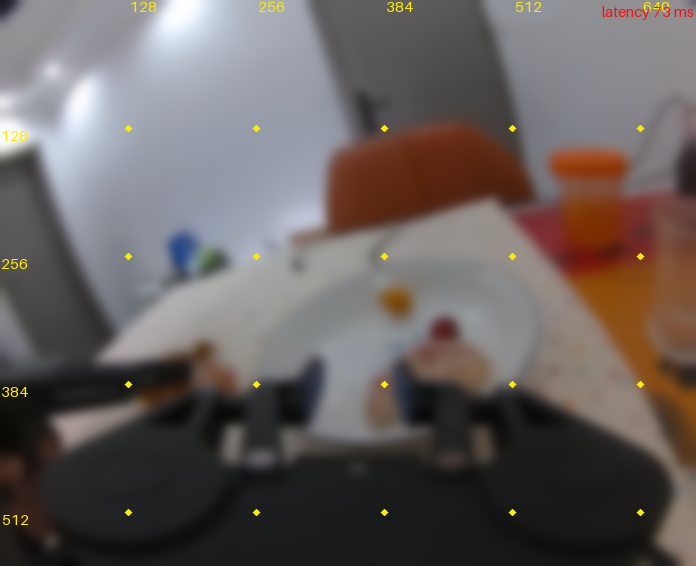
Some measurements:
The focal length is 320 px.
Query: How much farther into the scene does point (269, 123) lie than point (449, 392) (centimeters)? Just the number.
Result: 150.4
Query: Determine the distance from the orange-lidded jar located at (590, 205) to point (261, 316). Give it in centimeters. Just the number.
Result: 41.3
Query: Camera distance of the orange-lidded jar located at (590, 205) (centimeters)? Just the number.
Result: 28.5
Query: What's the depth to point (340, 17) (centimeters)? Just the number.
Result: 126.5
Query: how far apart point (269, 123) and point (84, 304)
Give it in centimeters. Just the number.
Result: 222.3
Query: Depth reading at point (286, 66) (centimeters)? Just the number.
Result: 143.0
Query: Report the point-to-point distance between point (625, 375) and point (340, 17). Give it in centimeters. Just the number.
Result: 186.6
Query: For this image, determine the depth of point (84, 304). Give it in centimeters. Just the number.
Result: 209.6
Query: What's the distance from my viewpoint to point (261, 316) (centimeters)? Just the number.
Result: 39.4
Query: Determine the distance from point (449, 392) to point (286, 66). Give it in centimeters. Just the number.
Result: 186.2
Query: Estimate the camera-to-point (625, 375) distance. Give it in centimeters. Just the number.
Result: 15.3
